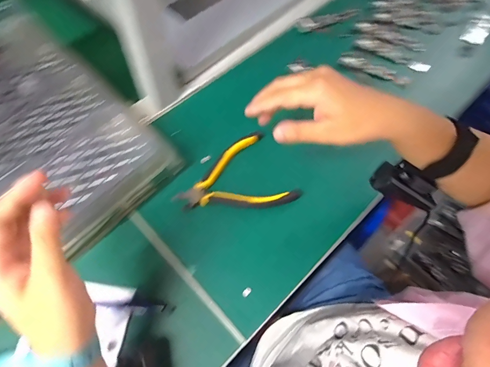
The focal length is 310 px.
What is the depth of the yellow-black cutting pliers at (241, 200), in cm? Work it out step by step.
Opposite edges: (175, 196), (263, 136)
Physical size across the line of sight ≈ 13.4 cm
Apparent size = √((263 - 175)² + (196 - 136)²) = 107 px
Depth = focal length × physical size / apparent size = 310 × 13.4 / 107 = 38.8 cm
